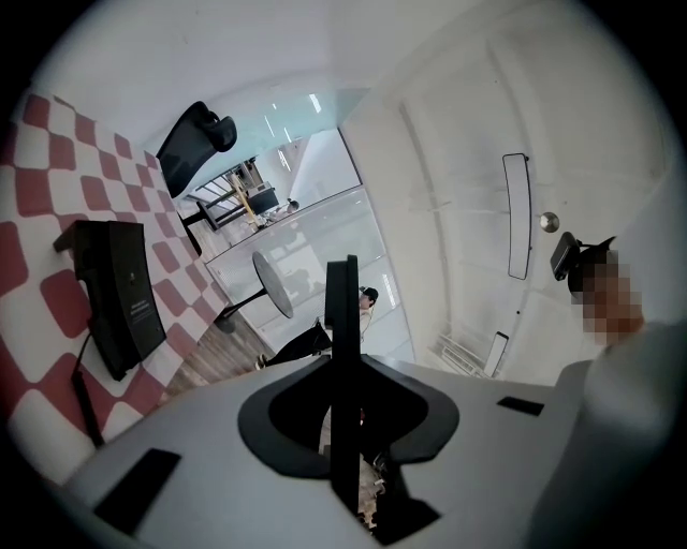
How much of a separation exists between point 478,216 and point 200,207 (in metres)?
3.031

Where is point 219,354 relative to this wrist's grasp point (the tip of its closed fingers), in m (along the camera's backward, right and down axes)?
(-1.083, -1.133, 0.660)

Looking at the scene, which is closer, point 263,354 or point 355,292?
point 355,292

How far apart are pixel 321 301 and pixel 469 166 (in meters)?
2.818

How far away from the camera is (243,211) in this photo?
2.449m

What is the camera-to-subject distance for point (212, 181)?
6.761ft

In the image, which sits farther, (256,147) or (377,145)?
(377,145)

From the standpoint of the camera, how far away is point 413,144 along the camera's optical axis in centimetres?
201.2

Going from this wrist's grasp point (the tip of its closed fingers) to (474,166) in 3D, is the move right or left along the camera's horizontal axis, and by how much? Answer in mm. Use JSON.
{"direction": "right", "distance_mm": 1635}

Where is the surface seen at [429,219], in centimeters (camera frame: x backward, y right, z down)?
(-250.1, 148.7, -98.2)

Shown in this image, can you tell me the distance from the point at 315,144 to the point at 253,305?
2763 mm

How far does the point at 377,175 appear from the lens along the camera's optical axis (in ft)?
6.725

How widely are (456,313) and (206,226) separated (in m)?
5.025

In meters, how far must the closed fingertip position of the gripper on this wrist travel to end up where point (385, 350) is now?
3.652

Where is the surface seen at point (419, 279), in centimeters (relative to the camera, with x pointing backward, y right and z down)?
(-283.2, 140.6, 5.2)

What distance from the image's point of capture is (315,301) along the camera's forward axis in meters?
2.455

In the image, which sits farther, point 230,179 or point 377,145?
point 230,179

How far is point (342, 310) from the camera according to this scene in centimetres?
10.4

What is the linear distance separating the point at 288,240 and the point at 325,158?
149.0cm

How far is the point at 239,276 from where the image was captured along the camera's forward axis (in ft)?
6.452

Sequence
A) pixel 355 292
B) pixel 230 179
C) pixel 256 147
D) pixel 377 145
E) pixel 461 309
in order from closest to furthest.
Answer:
pixel 355 292, pixel 256 147, pixel 377 145, pixel 230 179, pixel 461 309

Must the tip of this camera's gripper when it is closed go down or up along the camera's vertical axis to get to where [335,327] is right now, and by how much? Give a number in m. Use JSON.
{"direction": "up", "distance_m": 0.021}

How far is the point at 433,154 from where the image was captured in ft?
6.116

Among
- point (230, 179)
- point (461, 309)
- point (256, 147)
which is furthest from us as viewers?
point (461, 309)

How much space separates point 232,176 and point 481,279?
4377 millimetres

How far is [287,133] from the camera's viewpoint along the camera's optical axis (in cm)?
142.3

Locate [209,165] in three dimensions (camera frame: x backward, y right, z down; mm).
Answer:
(-1229, -1404, -1177)
